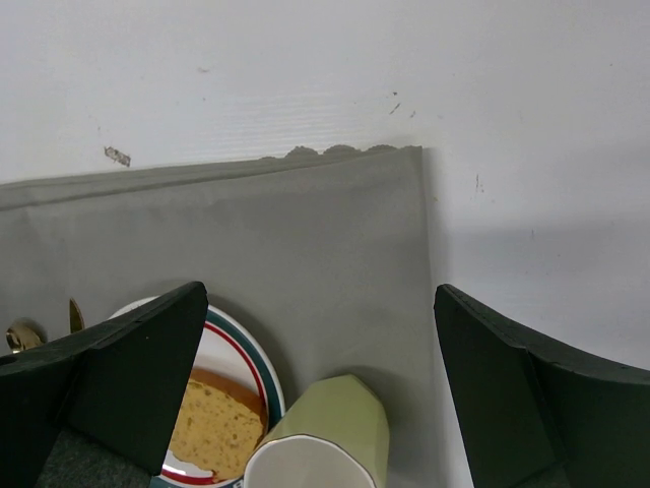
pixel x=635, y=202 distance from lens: 28 cm
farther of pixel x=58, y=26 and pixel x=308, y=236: pixel x=58, y=26
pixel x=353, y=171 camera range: 29 cm
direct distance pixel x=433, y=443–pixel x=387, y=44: 31 cm
